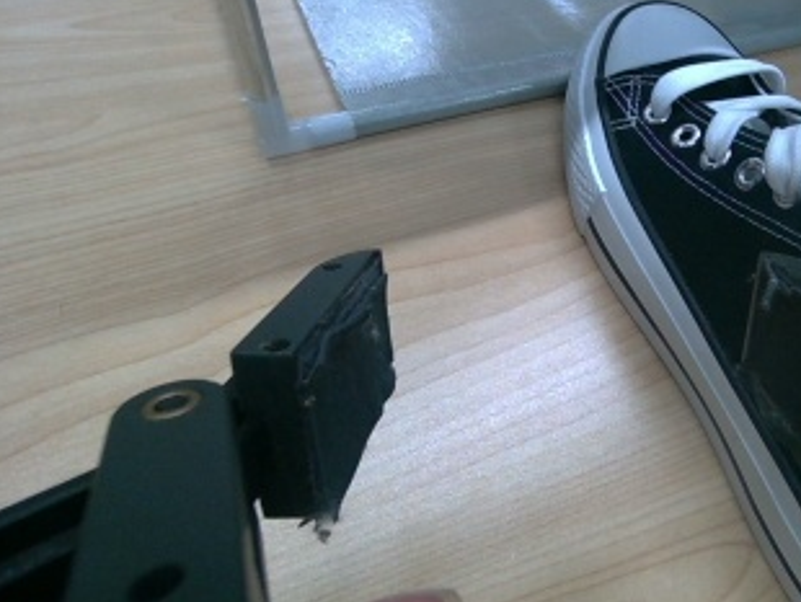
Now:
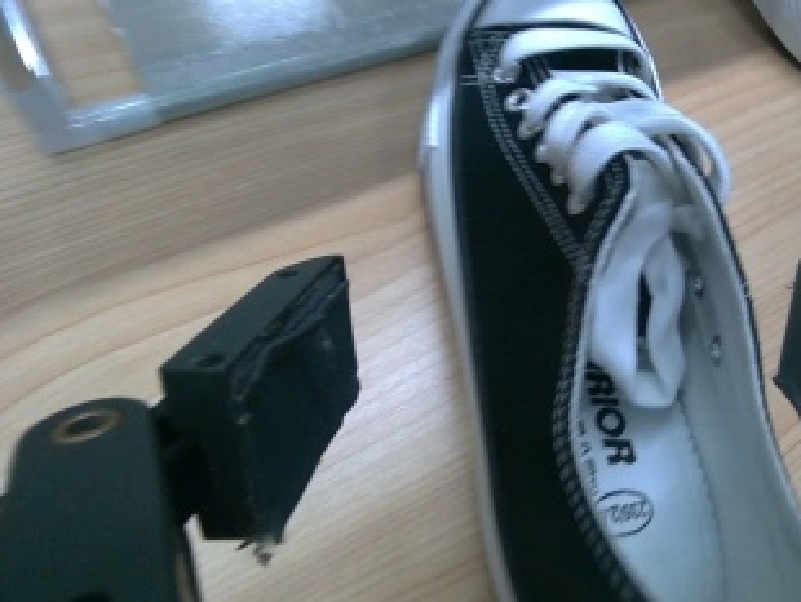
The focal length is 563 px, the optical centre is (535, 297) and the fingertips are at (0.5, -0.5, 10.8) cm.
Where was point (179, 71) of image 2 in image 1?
[373, 95]
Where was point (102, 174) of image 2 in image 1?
[306, 177]
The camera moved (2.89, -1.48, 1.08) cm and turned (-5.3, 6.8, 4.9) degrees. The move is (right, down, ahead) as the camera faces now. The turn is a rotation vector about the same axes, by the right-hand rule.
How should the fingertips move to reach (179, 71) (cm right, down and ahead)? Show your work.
In image 1: (373, 95)
Lens distortion: small
Without the rotation = (373, 95) rotated by (5.3, -6.8, -4.9) degrees = (269, 42)
Disparity in x = 269 − 179 = 90 px
Pixels from centre = 269 − 535 = -266 px
Depth = (focal length × move right − pixels from centre × move ahead) ÷ disparity = (563 × 2.89 − (-266) × 1.08) ÷ 90 = (1627.07 − (-287.28)) ÷ 90 = 1914.35 ÷ 90 = 21.3 cm
Right of the camera ≈ -13.6 cm
Down from the camera ≈ -8.7 cm
From the fingertips = (right, down, depth) − fingertips = (-13.6, -8.7, 21.3) − (0.5, -0.5, 10.8) = (-14.1, -8.2, 10.5) cm
Is that point where the fingertips would close? no
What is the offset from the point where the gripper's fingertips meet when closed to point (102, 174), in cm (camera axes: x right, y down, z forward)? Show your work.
In image 1: (306, 177)
Lens distortion: small
Without the rotation = (306, 177) rotated by (5.3, -6.8, -4.9) degrees = (204, 137)
Disparity in x = 204 − 102 = 102 px
Pixels from centre = 204 − 535 = -331 px
Depth = (focal length × move right − pixels from centre × move ahead) ÷ disparity = (563 × 2.89 − (-331) × 1.08) ÷ 102 = (1627.07 − (-357.48)) ÷ 102 = 1984.55 ÷ 102 = 19.5 cm
Right of the camera ≈ -15.2 cm
Down from the camera ≈ -4.3 cm
From the fingertips = (right, down, depth) − fingertips = (-15.2, -4.3, 19.5) − (0.5, -0.5, 10.8) = (-15.7, -3.8, 8.7) cm
Is that point where the fingertips would close? no
